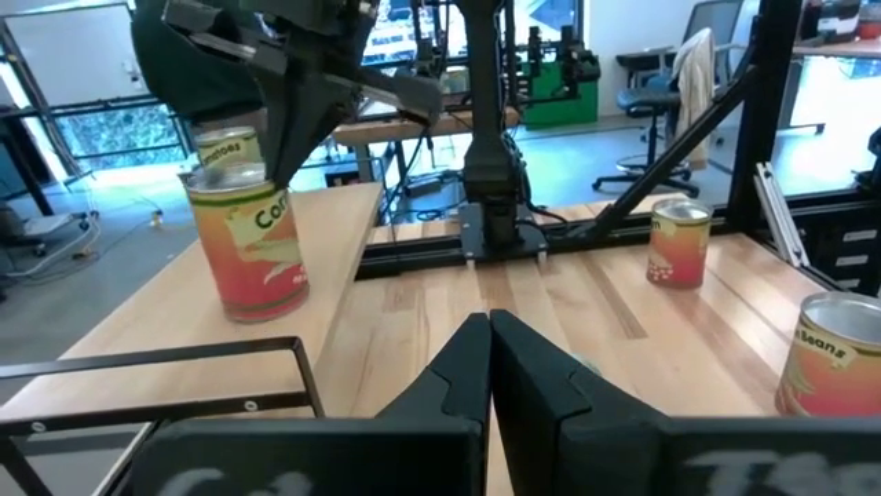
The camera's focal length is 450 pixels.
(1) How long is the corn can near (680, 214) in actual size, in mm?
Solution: ~111 mm.
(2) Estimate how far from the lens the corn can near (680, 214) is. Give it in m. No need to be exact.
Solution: ~0.53 m.
